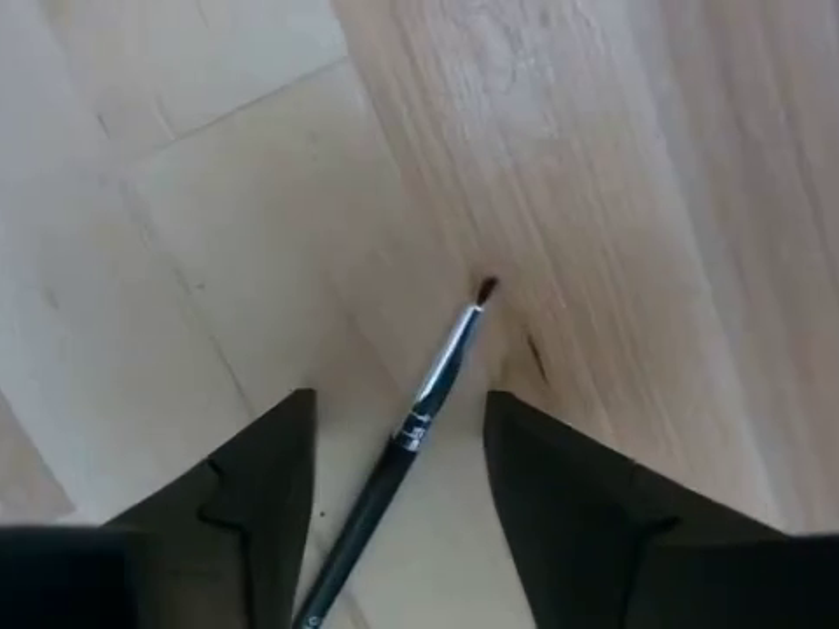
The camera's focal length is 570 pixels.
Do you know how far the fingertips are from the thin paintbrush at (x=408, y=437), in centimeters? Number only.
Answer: 1.0
